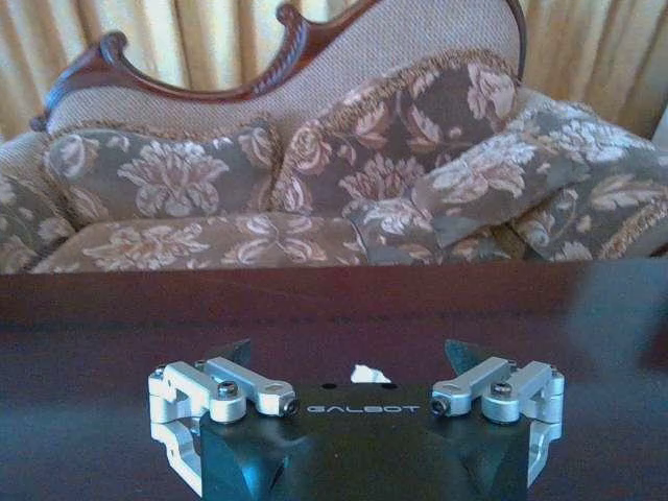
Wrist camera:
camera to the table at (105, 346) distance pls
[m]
0.30
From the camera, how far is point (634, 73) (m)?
1.99
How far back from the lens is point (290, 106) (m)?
1.39
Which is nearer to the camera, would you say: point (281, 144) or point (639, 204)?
point (639, 204)
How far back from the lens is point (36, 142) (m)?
1.34
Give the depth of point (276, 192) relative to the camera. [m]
1.31
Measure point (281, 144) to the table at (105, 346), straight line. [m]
1.11
